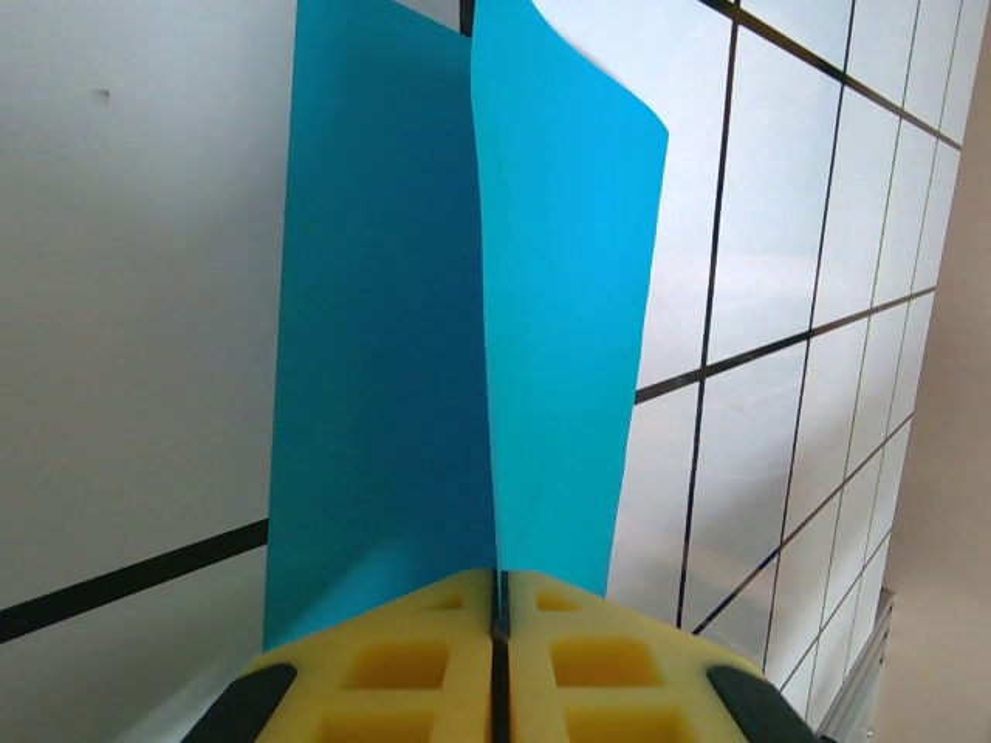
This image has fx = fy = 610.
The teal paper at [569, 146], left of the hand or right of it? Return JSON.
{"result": "right"}

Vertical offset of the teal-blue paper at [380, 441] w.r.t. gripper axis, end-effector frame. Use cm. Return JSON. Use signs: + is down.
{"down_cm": -1.8}

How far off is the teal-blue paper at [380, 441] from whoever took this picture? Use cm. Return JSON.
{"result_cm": 10.1}

